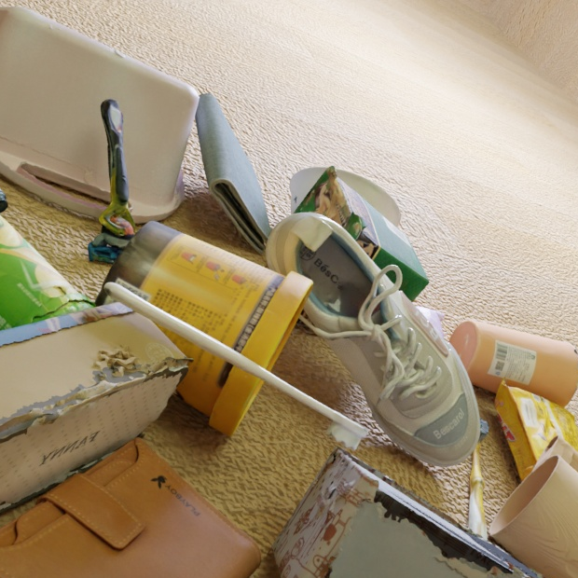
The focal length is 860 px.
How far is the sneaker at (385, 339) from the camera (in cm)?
65.5
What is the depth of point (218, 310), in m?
0.515
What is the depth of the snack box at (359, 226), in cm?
77.4
